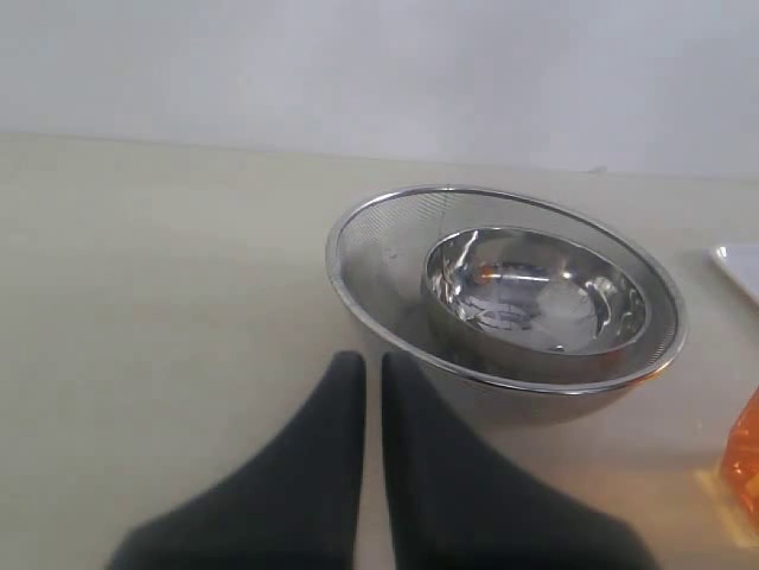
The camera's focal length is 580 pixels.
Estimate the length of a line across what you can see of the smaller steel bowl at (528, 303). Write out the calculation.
Actual size ~ 10.7 cm
Opposite edges: (424, 273), (639, 337)
Apparent size = sqrt((639 - 424)**2 + (337 - 273)**2) = 224 px
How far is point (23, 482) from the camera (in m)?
0.289
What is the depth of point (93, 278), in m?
0.434
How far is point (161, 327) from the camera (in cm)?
39.6
